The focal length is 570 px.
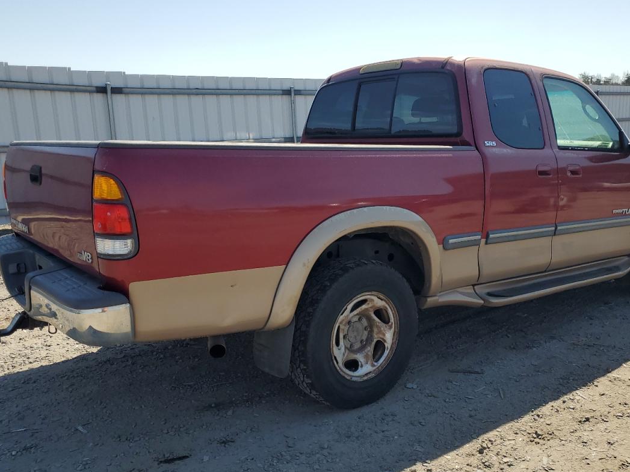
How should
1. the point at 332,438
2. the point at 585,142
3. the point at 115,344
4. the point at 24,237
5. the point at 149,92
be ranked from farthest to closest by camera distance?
the point at 149,92 → the point at 585,142 → the point at 24,237 → the point at 332,438 → the point at 115,344

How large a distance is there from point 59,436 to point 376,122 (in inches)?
116

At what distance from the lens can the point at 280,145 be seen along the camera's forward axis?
2811mm

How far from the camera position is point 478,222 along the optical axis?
12.1 ft

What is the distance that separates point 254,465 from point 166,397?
3.19 feet

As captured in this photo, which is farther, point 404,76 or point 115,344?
point 404,76

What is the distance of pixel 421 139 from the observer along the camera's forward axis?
4.01 meters

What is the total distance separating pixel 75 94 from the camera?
9768 mm

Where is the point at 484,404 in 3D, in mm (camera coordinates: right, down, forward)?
(1016, 1016, 3369)

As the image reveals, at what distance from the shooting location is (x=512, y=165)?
3845mm

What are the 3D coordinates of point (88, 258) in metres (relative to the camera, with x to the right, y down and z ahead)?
(-1.05, 0.10, 2.70)

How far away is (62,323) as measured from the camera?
2652 mm

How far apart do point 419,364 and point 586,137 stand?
2348mm

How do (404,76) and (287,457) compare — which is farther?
(404,76)

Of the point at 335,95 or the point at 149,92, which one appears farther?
the point at 149,92

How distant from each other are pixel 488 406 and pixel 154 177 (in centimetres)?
231

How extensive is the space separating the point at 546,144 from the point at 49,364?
12.8ft

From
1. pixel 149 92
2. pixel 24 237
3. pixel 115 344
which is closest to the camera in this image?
pixel 115 344

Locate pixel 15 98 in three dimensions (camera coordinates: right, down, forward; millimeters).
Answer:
(-4671, -2144, 9202)

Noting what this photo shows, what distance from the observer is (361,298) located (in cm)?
327

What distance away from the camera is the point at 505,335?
4.49 metres

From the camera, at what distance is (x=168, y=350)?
4.24 meters

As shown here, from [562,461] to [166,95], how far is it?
9.53 m
